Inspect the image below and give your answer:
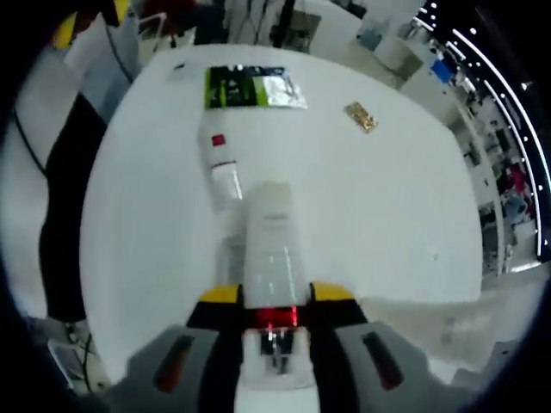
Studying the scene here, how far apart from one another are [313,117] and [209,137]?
0.165 m

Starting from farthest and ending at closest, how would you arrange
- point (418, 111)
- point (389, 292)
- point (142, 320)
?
point (418, 111) > point (389, 292) > point (142, 320)

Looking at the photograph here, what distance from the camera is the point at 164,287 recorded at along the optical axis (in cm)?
15.1

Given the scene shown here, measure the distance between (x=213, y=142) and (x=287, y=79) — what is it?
20.6 cm

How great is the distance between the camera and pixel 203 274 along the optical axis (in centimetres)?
16.7

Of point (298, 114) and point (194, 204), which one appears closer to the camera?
point (194, 204)

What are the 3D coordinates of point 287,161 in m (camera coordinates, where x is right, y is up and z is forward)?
(0.013, 0.054, 0.222)

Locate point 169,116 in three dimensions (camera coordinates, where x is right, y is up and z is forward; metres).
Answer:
(-0.155, 0.127, 0.204)

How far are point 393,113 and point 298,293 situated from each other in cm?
45.5

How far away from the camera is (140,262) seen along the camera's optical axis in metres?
0.151

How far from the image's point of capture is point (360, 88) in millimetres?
326

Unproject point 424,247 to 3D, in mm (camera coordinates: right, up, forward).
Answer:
(277, -80, 245)

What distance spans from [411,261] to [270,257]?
26.8 centimetres

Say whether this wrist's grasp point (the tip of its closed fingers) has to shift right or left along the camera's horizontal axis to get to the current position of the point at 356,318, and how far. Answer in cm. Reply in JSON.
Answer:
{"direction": "right", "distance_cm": 2.5}

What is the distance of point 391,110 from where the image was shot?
0.334 metres

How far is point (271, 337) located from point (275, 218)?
8.4 cm

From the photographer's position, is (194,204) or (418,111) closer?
(194,204)

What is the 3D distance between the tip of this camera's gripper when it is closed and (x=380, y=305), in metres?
0.094

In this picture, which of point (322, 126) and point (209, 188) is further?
point (322, 126)

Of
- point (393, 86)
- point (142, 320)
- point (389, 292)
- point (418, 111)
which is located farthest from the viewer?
point (393, 86)

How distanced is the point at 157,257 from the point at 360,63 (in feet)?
10.027

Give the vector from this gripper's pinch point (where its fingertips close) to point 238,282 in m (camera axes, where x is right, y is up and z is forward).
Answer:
(-0.050, -0.026, 0.045)

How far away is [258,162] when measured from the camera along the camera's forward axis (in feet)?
0.701

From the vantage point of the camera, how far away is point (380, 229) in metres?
0.229

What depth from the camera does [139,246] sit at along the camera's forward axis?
156 millimetres

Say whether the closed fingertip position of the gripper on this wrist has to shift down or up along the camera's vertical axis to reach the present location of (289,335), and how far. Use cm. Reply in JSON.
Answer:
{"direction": "down", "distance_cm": 1.9}

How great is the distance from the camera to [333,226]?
8.37 inches
